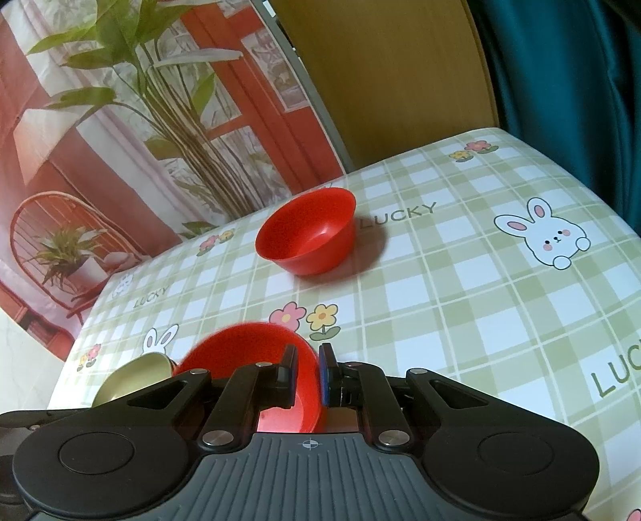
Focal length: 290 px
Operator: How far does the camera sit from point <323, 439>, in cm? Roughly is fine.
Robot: 6
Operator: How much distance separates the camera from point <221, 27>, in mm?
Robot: 322
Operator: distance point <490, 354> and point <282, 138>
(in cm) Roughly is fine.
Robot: 44
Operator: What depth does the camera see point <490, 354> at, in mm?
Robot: 182
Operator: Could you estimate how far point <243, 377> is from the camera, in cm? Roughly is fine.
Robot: 9
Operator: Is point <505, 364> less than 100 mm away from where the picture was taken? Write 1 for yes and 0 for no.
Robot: 0
